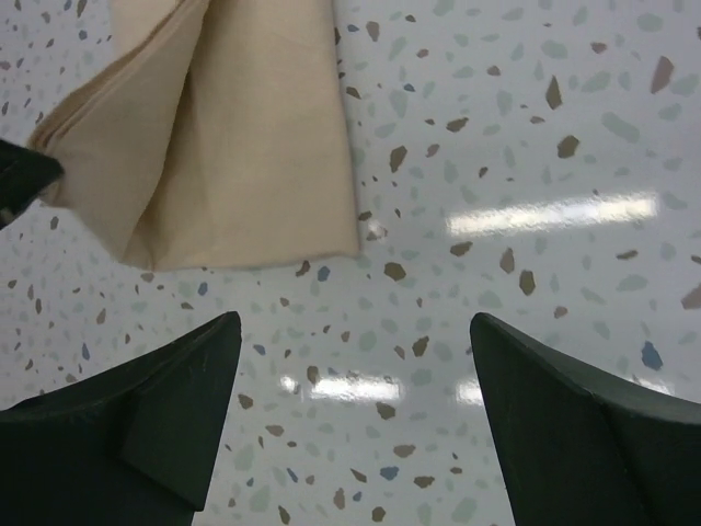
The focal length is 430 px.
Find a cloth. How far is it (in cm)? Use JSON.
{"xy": [203, 153], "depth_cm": 43.0}
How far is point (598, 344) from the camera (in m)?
0.333
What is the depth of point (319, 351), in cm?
41.7
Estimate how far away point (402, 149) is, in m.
0.387
